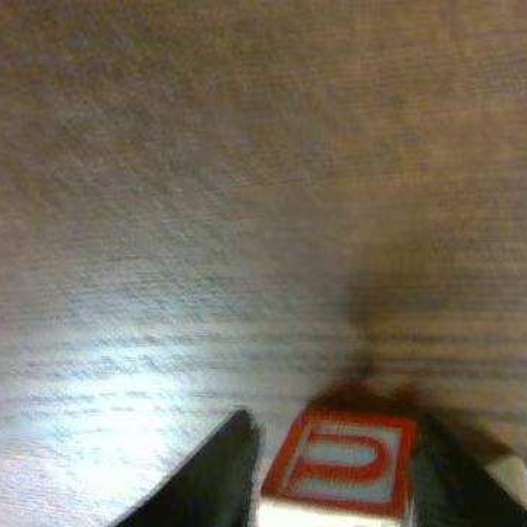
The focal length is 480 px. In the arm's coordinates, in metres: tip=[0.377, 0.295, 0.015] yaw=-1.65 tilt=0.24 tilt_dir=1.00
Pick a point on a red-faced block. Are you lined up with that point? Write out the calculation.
Red-faced block: pixel (337, 483)
Where the gripper would land: (329, 436)
Gap right in the picture ≈ 0.002 m
Gap up in the picture ≈ -0.005 m
Picture right, in the arm's axes = (cos(yaw), sin(yaw)) = (cos(-1.65), sin(-1.65)) = (-0.079, -0.997)
Picture up, in the arm's axes = (-sin(yaw), cos(yaw)) = (0.997, -0.079)
Move = gap right × picture right + gap up × picture up = 0.002 × (-0.079, -0.997) + (-0.005) × (0.997, -0.079) = (-0.005, -0.002) m
New position = tip + move = (0.377, 0.295) + (-0.005, -0.002) = (0.372, 0.293) m
Distance to move = √((-0.005)² + (-0.002)²) = 0.005 m
Lined up (within 0.02 m)? 0.005 < 0.02, so yes
